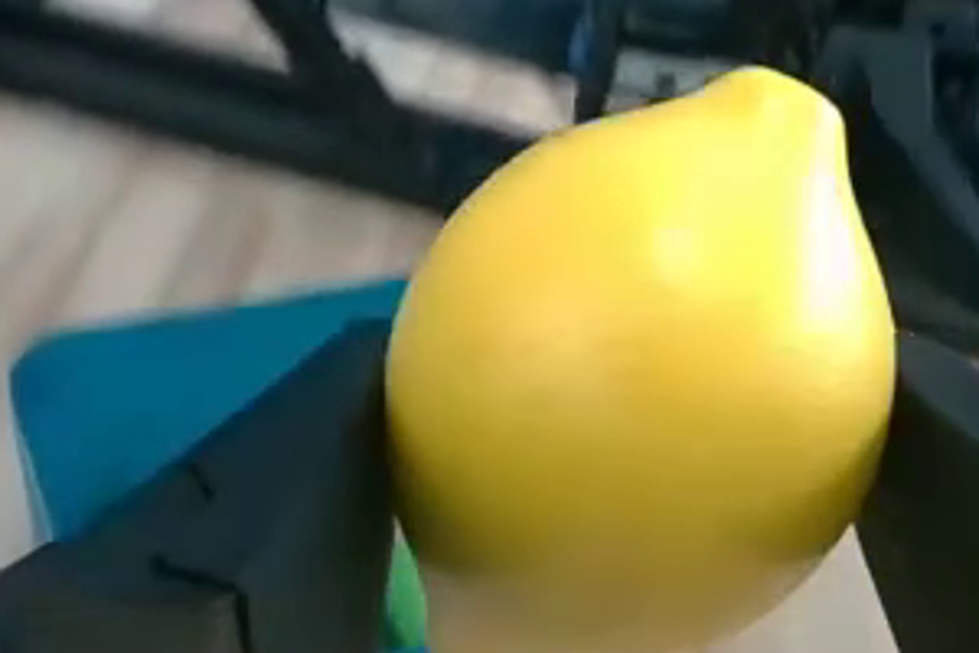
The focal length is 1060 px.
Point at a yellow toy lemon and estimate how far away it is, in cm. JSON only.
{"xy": [647, 337], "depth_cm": 8.1}
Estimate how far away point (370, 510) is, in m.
0.086
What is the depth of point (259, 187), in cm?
48.3
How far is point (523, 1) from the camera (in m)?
2.567
